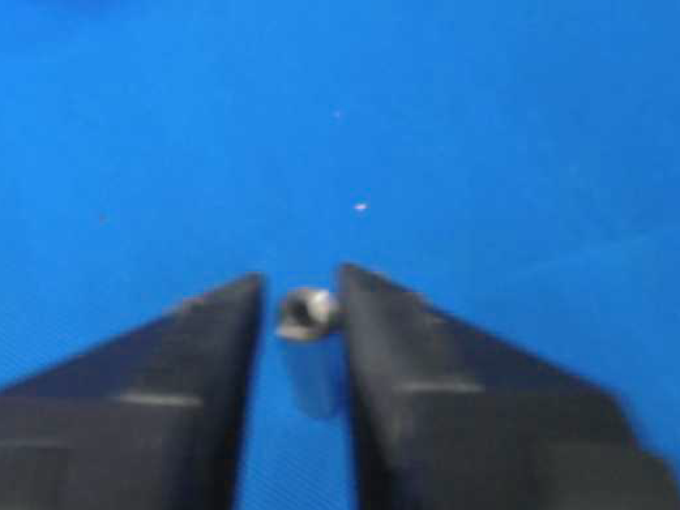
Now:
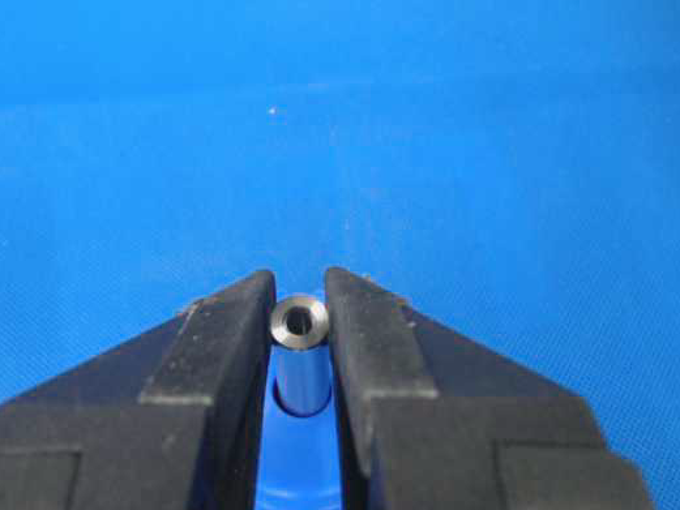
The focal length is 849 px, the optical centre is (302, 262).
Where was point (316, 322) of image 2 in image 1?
moved
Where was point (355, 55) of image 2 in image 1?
out of view
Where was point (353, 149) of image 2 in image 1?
out of view
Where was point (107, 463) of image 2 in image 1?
on the gripper
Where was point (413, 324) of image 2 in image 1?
on the gripper
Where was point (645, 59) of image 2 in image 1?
out of view
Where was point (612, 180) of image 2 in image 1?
out of view
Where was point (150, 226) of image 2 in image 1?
out of view
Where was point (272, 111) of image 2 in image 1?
out of view
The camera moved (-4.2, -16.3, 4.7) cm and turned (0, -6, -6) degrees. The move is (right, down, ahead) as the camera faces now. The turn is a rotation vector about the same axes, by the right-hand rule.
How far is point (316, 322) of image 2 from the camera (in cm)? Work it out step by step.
In image 1: it moved, so can't triangulate
Depth by eye ≈ 15.3 cm
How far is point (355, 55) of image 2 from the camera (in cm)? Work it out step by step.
In image 1: out of view, so can't triangulate
Depth by eye ≈ 29.2 cm
